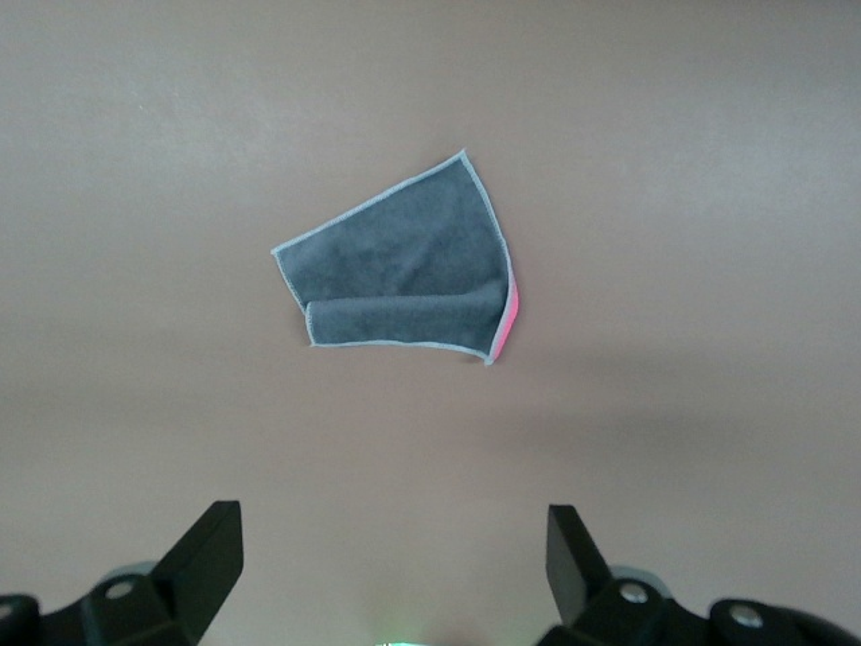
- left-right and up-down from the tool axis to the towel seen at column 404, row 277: left by 1.8 cm; up by 6.4 cm
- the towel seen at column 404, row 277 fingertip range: 42.2 cm
